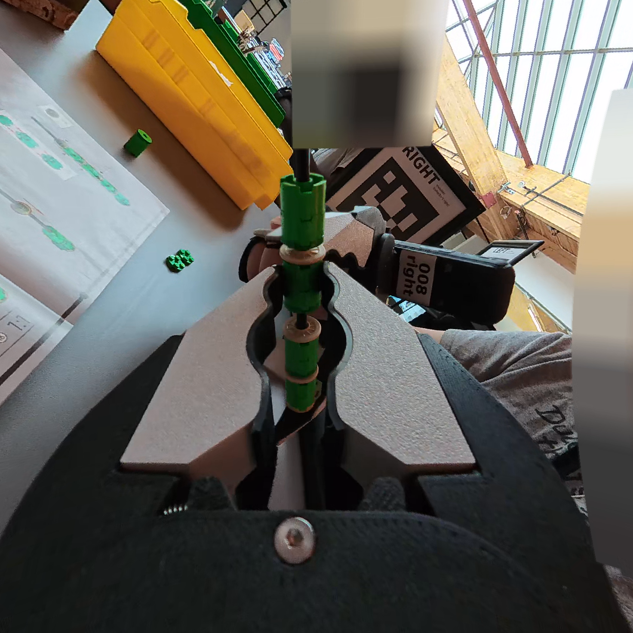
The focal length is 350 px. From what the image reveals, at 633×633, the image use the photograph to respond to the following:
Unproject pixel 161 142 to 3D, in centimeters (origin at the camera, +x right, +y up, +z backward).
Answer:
(-19.8, 22.3, -42.0)

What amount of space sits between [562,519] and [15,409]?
0.182 m

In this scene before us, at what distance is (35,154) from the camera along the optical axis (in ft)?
0.733

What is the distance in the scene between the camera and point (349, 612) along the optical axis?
4.6 cm

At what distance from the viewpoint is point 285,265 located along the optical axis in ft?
0.414

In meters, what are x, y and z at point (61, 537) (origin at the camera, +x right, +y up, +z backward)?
(-0.040, -0.034, -0.055)

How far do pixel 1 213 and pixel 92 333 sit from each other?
0.079 m

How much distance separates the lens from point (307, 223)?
115 mm

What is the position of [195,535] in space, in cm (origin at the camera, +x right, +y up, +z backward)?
(-1.8, -3.2, -5.2)

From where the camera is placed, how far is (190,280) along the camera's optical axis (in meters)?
0.304

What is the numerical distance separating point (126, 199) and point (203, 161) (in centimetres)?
23.2

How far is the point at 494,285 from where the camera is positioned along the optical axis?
0.748 feet

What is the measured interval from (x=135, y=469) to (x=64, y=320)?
0.475 ft

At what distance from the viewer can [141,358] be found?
0.211m

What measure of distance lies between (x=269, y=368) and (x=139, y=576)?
28.5 centimetres

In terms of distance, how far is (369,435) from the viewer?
70 millimetres

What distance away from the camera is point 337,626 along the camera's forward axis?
0.045m
